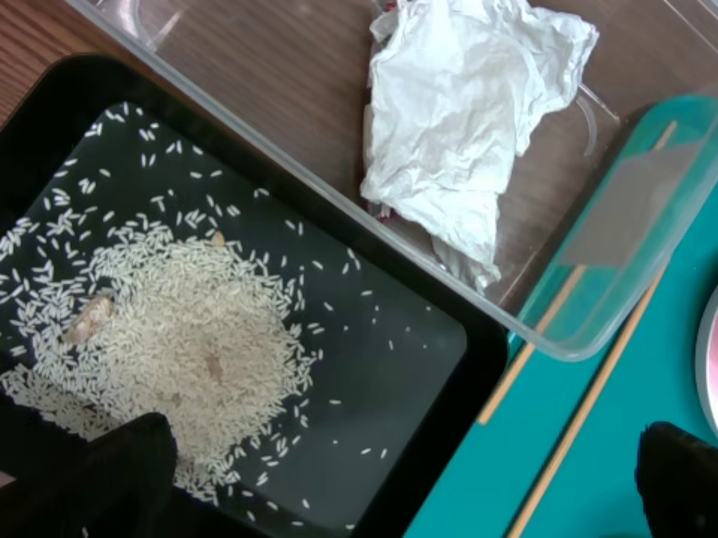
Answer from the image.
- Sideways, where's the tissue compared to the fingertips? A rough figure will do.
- 4 centimetres to the right, more or less.
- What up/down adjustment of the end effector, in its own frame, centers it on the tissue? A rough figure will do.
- Moving 6 centimetres up aligns it.
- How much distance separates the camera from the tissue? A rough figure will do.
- About 26 centimetres.
